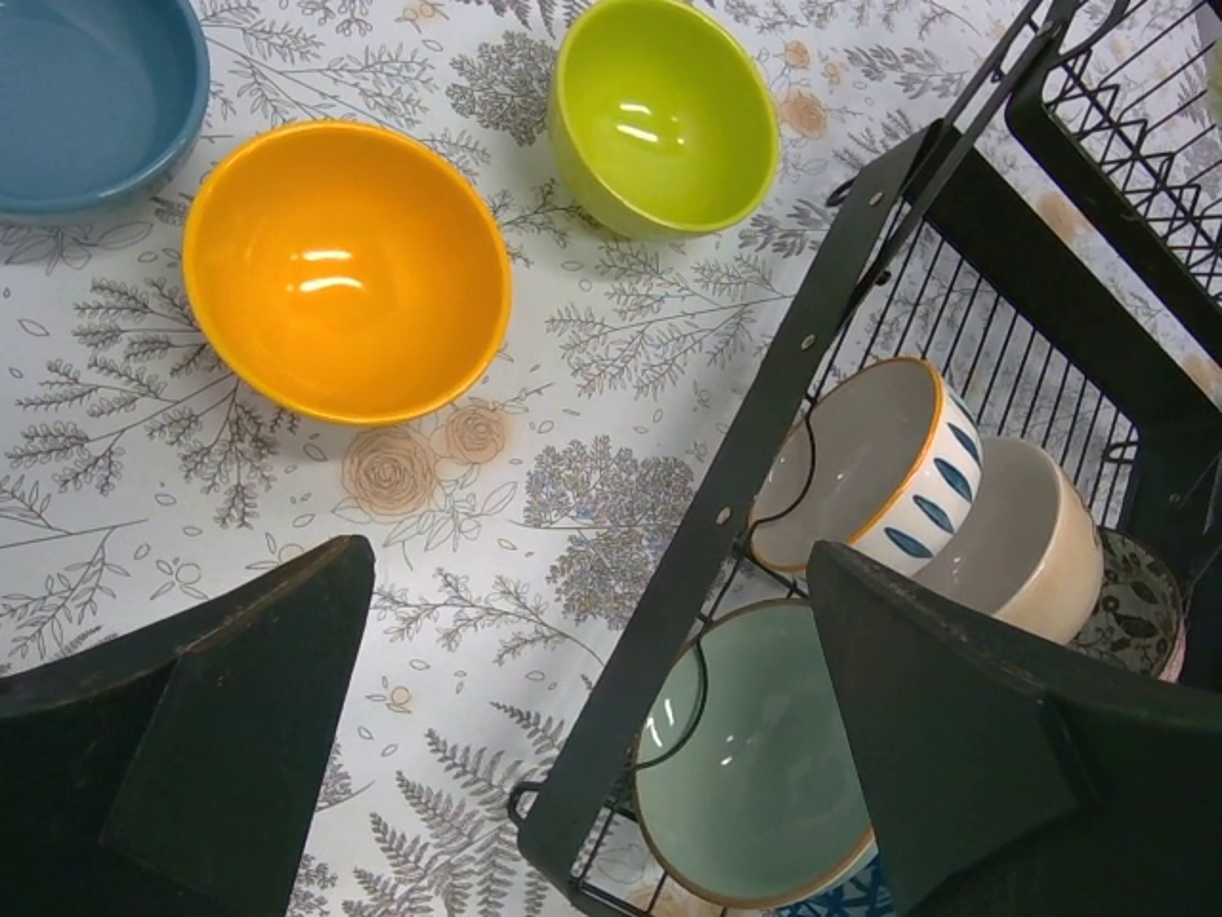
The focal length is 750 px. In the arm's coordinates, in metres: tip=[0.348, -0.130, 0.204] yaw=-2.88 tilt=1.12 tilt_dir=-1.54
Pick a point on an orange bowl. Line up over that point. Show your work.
Orange bowl: at (346, 268)
Spot straight below the gripper: (403, 582)
Error right in the picture ≈ -0.035 m
Error up in the picture ≈ 0.119 m
Picture right, in the arm's axes = (cos(yaw), sin(yaw)) = (cos(-2.88), sin(-2.88)) = (-0.966, -0.259)
Picture up, in the arm's axes = (-sin(yaw), cos(yaw)) = (0.259, -0.966)
Move = error right × picture right + error up × picture up = -0.035 × (-0.966, -0.259) + 0.119 × (0.259, -0.966) = (0.065, -0.106) m
Goal = tip + move = (0.348, -0.130) + (0.065, -0.106) = (0.413, -0.236) m
Length of the move = √(0.065² + (-0.106)²) = 0.124 m
Lined up before moving (within 0.02 m)? 0.124 ≥ 0.02, so no
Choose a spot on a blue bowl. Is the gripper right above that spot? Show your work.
Blue bowl: at (77, 98)
Spot straight below the gripper: (403, 582)
Error right in the picture ≈ -0.134 m
Error up in the picture ≈ 0.176 m
Picture right, in the arm's axes = (cos(yaw), sin(yaw)) = (cos(-2.88), sin(-2.88)) = (-0.966, -0.259)
Picture up, in the arm's axes = (-sin(yaw), cos(yaw)) = (0.259, -0.966)
Move = error right × picture right + error up × picture up = -0.134 × (-0.966, -0.259) + 0.176 × (0.259, -0.966) = (0.175, -0.135) m
Goal = tip + move = (0.348, -0.130) + (0.175, -0.135) = (0.523, -0.265) m
Length of the move = √(0.175² + (-0.135)²) = 0.221 m
Lined up (within 0.02 m)? 0.221 ≥ 0.02, so no
